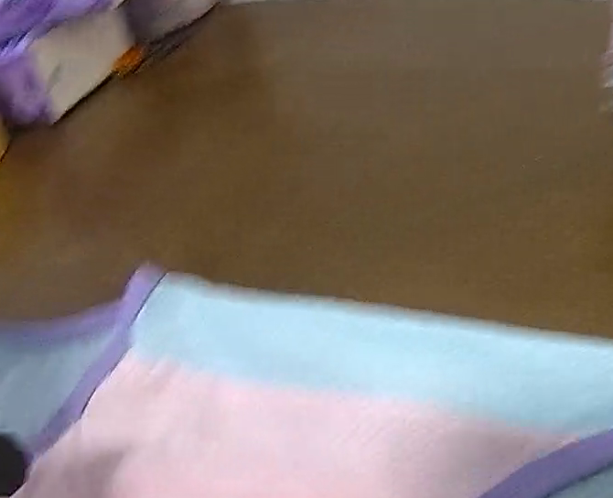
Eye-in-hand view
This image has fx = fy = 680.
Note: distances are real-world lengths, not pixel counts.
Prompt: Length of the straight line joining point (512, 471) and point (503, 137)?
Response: 194 mm

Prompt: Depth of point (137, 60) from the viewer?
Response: 540 mm

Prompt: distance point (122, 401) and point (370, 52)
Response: 292 mm

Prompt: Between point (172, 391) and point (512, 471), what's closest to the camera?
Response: Point (512, 471)

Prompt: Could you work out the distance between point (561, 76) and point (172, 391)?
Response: 277 mm

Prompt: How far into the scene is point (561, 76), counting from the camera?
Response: 370 mm

